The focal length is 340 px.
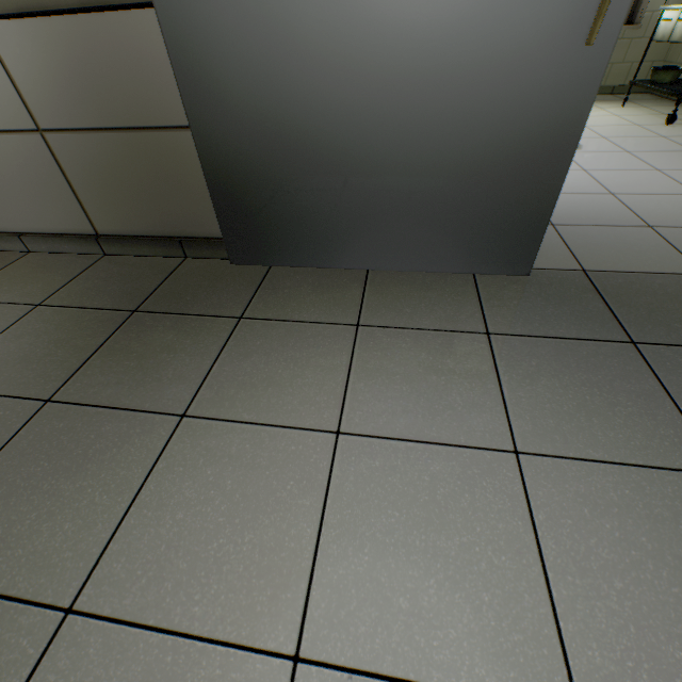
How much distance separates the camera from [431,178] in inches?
53.3

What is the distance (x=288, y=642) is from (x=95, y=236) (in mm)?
2105

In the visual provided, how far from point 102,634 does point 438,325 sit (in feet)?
4.19

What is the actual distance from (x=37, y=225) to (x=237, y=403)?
1.78 m

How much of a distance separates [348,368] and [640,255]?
62.9 inches

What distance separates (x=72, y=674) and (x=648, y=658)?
3.56 ft

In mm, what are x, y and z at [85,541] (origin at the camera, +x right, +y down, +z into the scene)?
(-619, 487, 827)

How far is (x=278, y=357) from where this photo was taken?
126 centimetres

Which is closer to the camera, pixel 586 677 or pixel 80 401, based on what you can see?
pixel 586 677

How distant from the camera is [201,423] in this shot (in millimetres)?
1063

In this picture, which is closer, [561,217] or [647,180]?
[561,217]

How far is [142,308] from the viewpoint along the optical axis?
60.5 inches

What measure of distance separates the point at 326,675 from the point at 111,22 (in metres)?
2.05

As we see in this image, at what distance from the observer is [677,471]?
0.88m

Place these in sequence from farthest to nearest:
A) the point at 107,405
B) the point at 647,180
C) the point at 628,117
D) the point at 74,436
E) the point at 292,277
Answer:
the point at 628,117, the point at 647,180, the point at 292,277, the point at 107,405, the point at 74,436

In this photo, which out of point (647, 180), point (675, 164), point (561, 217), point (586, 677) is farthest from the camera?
point (675, 164)

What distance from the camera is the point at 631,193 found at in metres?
2.24

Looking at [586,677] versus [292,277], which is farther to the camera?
[292,277]

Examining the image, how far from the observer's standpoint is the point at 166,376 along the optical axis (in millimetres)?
1219

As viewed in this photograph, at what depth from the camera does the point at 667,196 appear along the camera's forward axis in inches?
85.5

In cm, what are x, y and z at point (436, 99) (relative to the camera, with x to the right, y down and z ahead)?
(33, -84, 118)

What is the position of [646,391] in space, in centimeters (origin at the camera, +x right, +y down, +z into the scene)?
(96, 16, 107)

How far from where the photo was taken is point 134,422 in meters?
1.08
